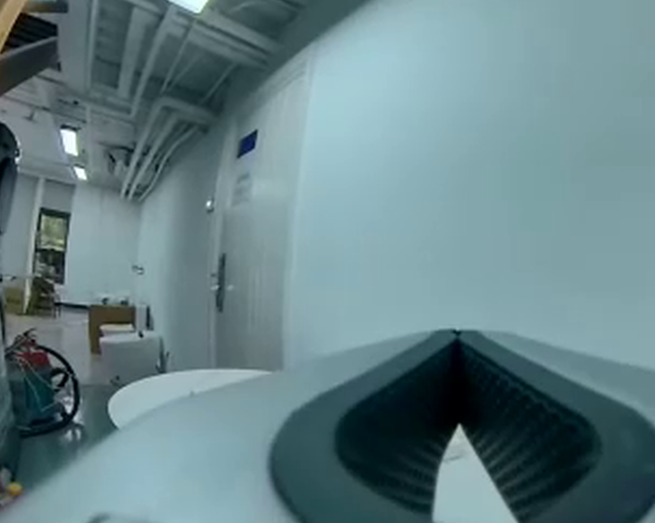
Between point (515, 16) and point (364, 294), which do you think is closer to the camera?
point (515, 16)

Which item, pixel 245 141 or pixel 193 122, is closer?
pixel 245 141

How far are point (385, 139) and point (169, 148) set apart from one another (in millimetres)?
3240

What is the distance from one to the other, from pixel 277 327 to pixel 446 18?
4.237 feet

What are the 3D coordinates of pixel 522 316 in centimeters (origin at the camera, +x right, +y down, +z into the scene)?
(37.0, 12.9, 58.4)

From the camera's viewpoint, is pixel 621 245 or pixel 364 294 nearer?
pixel 621 245

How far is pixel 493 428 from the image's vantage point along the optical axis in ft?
0.297

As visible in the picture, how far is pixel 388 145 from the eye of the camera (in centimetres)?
90.5

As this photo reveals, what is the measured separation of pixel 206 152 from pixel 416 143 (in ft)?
7.375

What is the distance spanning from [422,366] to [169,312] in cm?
364.2

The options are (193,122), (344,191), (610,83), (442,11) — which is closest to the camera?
(610,83)

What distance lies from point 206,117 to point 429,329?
2507 millimetres

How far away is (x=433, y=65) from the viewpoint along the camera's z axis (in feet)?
2.500

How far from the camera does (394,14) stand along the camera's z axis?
2.972 feet

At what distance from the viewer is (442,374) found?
10.3 cm

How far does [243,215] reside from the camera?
71.15 inches

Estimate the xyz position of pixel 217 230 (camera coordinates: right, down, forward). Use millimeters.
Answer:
(-685, -174, 2137)

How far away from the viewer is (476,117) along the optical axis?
2.140 feet

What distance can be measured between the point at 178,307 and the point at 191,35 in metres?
2.161

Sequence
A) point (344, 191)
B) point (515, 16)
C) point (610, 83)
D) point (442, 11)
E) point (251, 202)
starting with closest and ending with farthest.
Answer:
point (610, 83), point (515, 16), point (442, 11), point (344, 191), point (251, 202)

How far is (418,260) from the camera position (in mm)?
809

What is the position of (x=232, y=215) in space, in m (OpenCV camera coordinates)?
(-0.548, -0.248, 1.960)

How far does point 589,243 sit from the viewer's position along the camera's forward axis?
0.464 meters
